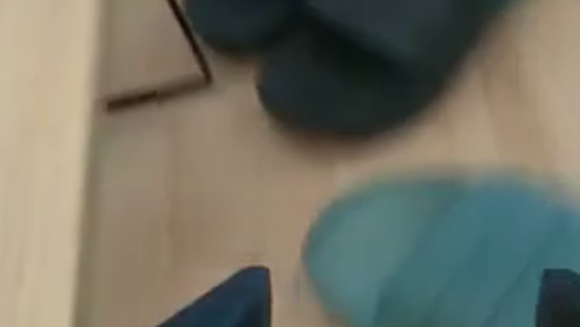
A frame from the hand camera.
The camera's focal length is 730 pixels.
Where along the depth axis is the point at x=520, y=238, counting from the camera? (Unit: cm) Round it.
29
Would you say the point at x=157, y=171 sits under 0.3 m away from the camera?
No.
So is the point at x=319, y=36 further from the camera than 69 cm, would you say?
No.
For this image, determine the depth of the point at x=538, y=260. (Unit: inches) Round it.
11
